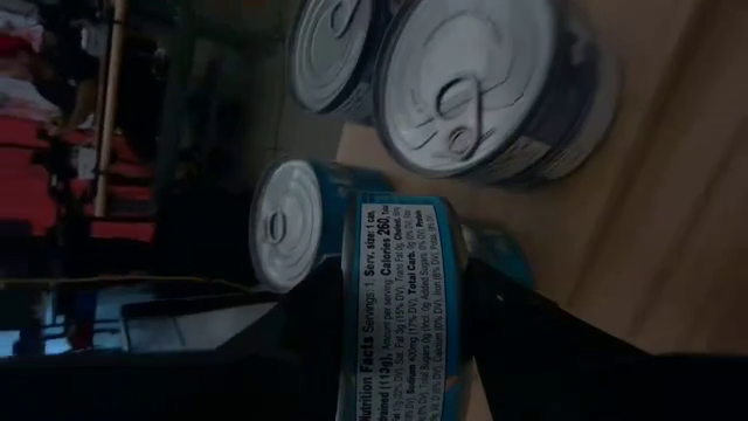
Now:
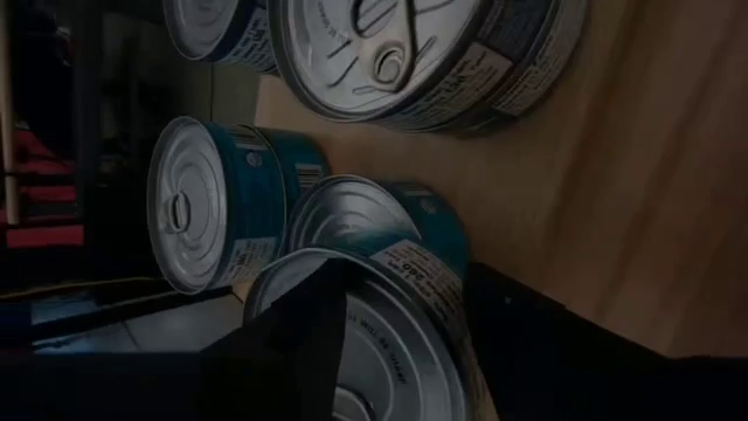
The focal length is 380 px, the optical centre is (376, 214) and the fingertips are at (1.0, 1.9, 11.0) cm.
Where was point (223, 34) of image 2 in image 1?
[334, 97]
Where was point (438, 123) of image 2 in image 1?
[494, 182]
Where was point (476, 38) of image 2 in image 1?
[523, 133]
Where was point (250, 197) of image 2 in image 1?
[337, 220]
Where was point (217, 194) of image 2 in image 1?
[312, 217]
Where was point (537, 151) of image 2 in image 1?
[570, 209]
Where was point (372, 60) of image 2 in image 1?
[448, 135]
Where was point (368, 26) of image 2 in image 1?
[448, 111]
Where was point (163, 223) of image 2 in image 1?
[260, 235]
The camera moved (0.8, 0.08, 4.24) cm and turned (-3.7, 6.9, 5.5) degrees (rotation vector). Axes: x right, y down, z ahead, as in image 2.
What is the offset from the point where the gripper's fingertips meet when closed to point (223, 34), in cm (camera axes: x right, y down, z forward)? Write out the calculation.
In image 1: (334, 97)
Lens distortion: small
Without the rotation = (334, 97) rotated by (3.7, -6.9, -5.5) degrees = (273, 74)
Disparity in x = 273 - 223 = 50 px
Pixels from centre = 273 - 376 = -103 px
Depth = (focal length * move right - pixels from centre * move ahead) / disparity = (380 * 0.8 - (-103) * 4.24) / 50 = (304 - (-436.72)) / 50 = 740.72 / 50 = 14.8 cm
Right of the camera = (x - centre x) * depth / focal length = (223 - 376) * 14.8 / 380 = -6.0 cm
Down from the camera = (y - centre y) * depth / focal length = (34 - 214) * 14.8 / 380 = -7.0 cm
From the fingertips = (right, down, depth) - fingertips = (-6.0, -7.0, 14.8) - (1.0, 1.9, 11.0) = (-7.0, -8.9, 3.8) cm
Between the fingers? no
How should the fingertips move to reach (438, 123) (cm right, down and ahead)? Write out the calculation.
In image 1: (494, 182)
Lens distortion: small
Without the rotation = (494, 182) rotated by (3.7, -6.9, -5.5) degrees = (442, 150)
Disparity in y = 150 - 123 = 27 px
Pixels from centre = 150 - 214 = -64 px
Depth = (focal length * move down - pixels from centre * move ahead) / disparity = (380 * 0.08 - (-64) * 4.24) / 27 = (30.4 - (-271.36)) / 27 = 301.76 / 27 = 11.2 cm
Right of the camera = (x - centre x) * depth / focal length = (438 - 376) * 11.2 / 380 = 1.8 cm
Down from the camera = (y - centre y) * depth / focal length = (123 - 214) * 11.2 / 380 = -2.7 cm
From the fingertips = (right, down, depth) - fingertips = (1.8, -2.7, 11.2) - (1.0, 1.9, 11.0) = (0.8, -4.6, 0.2) cm
Between the fingers? no
